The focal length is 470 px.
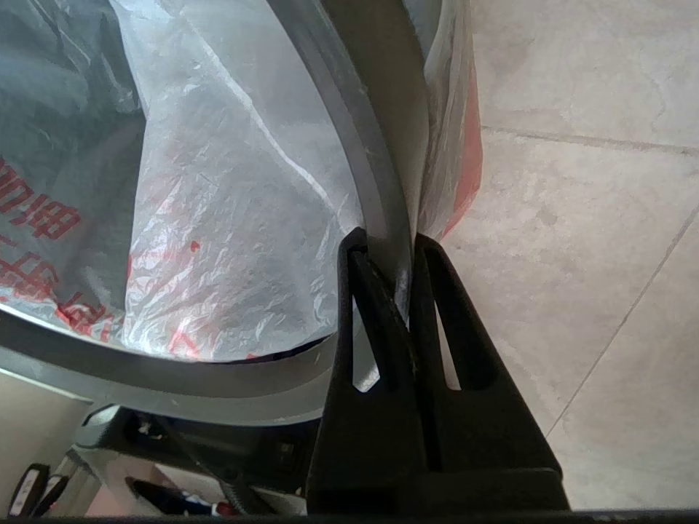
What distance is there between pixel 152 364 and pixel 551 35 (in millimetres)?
326

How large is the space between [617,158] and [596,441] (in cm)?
52.0

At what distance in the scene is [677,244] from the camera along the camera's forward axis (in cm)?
41.9

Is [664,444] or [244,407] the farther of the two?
[664,444]

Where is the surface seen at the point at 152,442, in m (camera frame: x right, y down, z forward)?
(-0.204, 0.187, 0.486)

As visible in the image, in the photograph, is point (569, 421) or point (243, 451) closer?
point (243, 451)

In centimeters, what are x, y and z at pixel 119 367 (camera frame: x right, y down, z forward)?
(-10.6, 4.9, 21.7)

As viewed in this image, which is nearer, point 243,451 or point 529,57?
point 529,57

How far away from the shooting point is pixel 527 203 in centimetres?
43.0

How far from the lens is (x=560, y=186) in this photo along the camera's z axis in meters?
0.41

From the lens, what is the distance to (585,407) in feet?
2.13

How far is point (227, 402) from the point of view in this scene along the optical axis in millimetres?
197

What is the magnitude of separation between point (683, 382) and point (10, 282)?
67.4cm

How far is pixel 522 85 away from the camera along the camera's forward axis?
0.35 metres

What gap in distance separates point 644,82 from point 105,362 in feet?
1.25

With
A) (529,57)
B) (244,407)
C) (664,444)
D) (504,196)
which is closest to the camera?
(244,407)

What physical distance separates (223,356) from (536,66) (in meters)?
0.30

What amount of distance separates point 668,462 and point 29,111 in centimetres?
87.8

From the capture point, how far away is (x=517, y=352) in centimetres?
59.8

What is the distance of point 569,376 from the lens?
23.89 inches

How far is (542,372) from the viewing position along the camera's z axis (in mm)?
618

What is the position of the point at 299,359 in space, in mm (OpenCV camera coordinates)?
(-20, 38, 185)

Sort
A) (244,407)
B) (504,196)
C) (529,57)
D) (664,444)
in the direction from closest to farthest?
(244,407)
(529,57)
(504,196)
(664,444)
